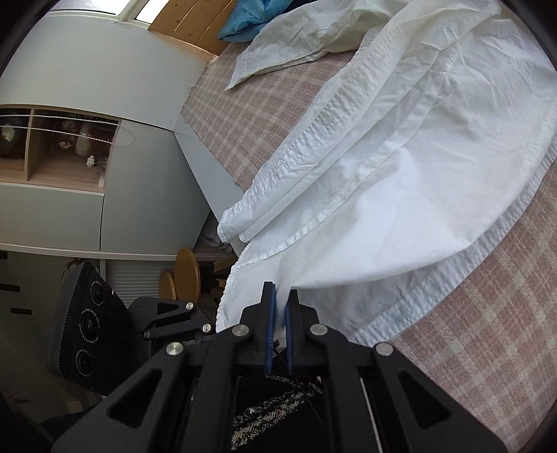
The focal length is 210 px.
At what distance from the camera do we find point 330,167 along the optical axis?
188 millimetres

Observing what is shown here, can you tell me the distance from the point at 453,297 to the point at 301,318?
13.1 centimetres

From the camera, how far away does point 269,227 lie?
0.765ft

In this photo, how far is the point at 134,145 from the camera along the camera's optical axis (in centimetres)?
57.4

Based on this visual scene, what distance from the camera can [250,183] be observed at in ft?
0.952

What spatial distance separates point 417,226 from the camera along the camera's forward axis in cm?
12.8

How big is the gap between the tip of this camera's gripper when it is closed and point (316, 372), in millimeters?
68

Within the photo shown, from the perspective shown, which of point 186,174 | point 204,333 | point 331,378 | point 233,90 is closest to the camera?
point 331,378

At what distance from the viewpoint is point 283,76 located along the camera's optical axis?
266mm

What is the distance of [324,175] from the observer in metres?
0.193

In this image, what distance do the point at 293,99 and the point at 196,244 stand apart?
1.019 metres

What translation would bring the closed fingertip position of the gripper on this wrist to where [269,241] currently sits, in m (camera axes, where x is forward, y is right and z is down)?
(0.097, -0.012, -0.026)

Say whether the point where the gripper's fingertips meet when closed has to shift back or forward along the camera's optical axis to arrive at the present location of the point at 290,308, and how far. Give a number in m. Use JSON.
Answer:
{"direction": "back", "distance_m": 0.033}

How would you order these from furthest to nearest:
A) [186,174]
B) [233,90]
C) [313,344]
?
1. [186,174]
2. [233,90]
3. [313,344]

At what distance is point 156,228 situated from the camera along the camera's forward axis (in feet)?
2.873

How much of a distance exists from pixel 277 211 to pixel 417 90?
18.5 centimetres

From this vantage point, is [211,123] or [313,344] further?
[211,123]

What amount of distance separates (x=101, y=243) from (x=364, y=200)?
104.1 cm

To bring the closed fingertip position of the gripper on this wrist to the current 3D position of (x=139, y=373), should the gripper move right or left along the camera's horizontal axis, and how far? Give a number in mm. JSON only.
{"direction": "left", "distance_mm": 49}

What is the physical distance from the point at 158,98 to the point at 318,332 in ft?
2.509

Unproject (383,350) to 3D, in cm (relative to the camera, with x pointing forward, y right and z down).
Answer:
(6.2, 3.7, 4.3)

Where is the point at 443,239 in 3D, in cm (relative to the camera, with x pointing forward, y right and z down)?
(11.6, 11.4, 0.6)

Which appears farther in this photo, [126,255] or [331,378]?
[126,255]

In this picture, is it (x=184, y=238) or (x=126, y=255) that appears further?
(x=184, y=238)

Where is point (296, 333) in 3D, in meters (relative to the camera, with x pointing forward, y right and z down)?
(0.079, 0.007, 0.041)

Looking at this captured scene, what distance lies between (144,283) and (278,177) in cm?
119.6

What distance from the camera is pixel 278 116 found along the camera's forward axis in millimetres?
265
